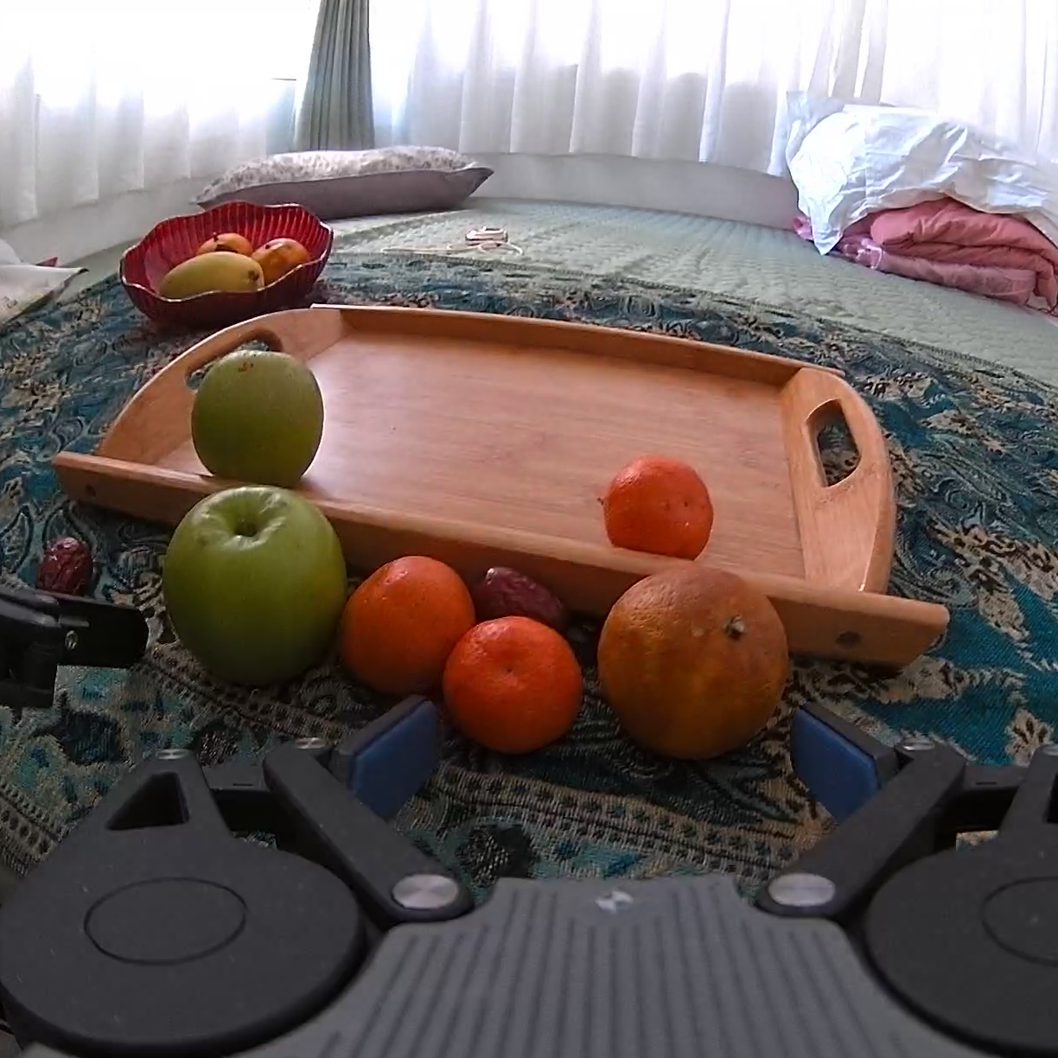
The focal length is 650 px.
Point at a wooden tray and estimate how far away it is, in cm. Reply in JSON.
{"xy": [495, 407], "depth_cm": 32.7}
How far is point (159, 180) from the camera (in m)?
1.010
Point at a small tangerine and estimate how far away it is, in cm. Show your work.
Position in the image: (659, 508)
Edges: (603, 496), (714, 515)
Span in the image = sqrt((714 - 603)^2 + (515 - 496)^2) = 113 px
True span ≈ 3.8 cm
Depth = focal length * true span / span in the image = 650 * 3.8 / 113 = 21.9 cm
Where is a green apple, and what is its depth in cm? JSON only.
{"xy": [255, 584], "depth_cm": 15.1}
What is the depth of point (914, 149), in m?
1.084
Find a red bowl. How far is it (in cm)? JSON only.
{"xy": [149, 269], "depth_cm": 46.1}
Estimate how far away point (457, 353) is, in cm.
39.6
